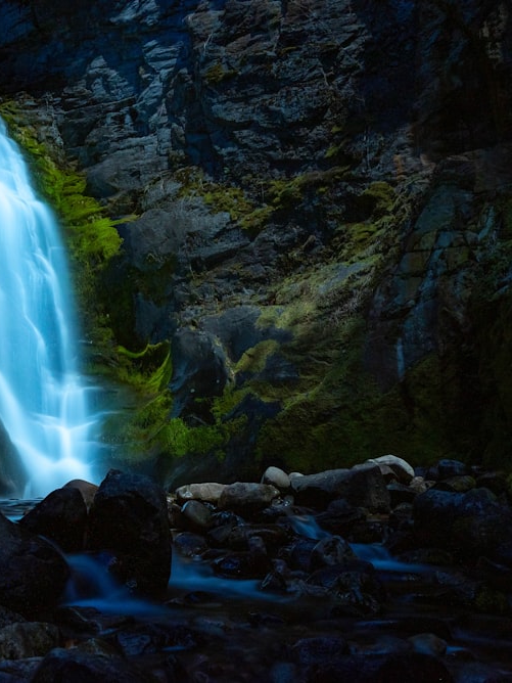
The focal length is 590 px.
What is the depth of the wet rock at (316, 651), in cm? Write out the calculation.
Opposite edges: (291, 656), (347, 642)
Real size ≈ 32.4 cm
Apparent size = √((347 − 291)² + (656 − 642)²) = 58 px
Depth = focal length × real size ÷ apparent size = 590 × 32.4 ÷ 58 = 329.6 cm
